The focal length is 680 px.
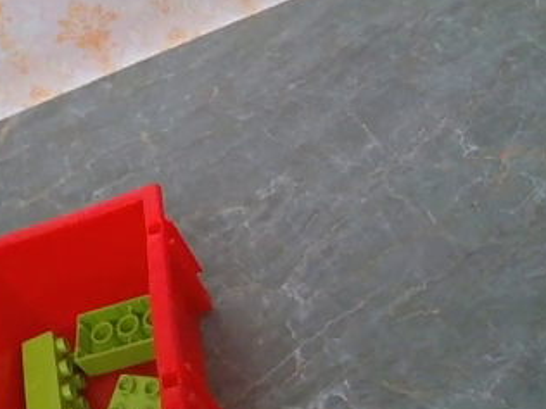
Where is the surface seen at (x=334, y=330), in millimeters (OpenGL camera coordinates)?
(32, -68, -367)

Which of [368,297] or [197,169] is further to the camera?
[197,169]

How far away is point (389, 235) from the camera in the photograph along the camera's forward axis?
1.306ft

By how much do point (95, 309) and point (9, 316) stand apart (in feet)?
0.162

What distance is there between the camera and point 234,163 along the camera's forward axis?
47.7 centimetres

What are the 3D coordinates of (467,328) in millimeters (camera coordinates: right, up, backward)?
(97, -63, -347)

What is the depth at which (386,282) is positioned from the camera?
1.239ft

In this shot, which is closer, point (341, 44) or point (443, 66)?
point (443, 66)

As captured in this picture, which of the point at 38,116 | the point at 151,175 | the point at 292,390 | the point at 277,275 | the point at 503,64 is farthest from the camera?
the point at 38,116

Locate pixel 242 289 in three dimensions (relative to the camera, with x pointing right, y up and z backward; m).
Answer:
(-0.018, -0.050, -0.403)

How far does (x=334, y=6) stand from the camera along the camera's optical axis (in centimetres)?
56.9

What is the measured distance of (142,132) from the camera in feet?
1.747

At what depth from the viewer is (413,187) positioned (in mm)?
416

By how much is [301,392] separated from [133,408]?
0.086 metres

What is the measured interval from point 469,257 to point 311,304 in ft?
0.292

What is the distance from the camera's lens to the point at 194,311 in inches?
15.10

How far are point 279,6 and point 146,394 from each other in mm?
377

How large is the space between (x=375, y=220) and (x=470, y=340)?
0.313 feet

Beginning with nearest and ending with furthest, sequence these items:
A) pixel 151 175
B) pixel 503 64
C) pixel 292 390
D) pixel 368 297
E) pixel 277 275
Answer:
pixel 292 390, pixel 368 297, pixel 277 275, pixel 503 64, pixel 151 175

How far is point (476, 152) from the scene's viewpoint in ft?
1.377

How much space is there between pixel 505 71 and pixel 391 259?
0.546ft

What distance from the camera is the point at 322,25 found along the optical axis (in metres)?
0.557

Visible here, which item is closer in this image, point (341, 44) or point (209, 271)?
point (209, 271)
